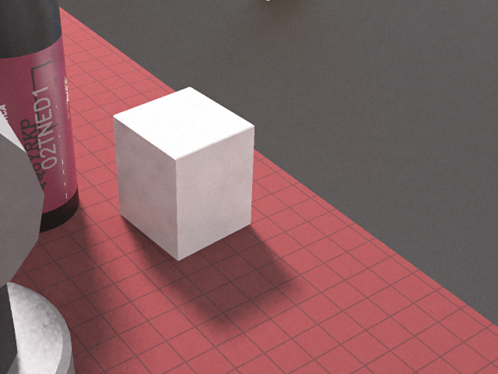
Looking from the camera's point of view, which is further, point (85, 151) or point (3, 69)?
point (85, 151)

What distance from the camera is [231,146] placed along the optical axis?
51.9 centimetres

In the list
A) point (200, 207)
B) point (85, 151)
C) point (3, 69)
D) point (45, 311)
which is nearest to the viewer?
point (45, 311)

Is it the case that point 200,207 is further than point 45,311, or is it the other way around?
point 200,207

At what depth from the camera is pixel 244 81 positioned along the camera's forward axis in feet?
9.00

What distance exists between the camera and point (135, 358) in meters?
0.47

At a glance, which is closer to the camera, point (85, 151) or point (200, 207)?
point (200, 207)

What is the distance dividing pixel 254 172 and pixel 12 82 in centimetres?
20.0

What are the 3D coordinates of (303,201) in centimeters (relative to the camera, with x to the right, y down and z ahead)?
(3.8, 1.0, 59.3)

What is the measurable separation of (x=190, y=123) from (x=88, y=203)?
0.11m

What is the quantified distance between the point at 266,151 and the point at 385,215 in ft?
1.38

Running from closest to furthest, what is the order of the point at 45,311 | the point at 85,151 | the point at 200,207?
1. the point at 45,311
2. the point at 200,207
3. the point at 85,151

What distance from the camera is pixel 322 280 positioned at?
0.53 meters

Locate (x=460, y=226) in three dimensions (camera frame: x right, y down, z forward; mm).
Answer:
(538, 100, 2135)

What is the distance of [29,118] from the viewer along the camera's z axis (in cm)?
50.7

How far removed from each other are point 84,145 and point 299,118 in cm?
194.4

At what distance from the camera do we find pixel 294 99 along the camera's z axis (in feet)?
8.71

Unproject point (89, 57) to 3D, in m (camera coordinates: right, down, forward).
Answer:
(-0.147, -0.119, 0.768)

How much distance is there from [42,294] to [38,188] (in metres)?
0.19

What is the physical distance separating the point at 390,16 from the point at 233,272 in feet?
9.30

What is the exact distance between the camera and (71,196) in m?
0.56

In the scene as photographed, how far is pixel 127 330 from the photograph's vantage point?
48.3 cm

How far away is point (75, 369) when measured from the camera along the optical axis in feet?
1.50
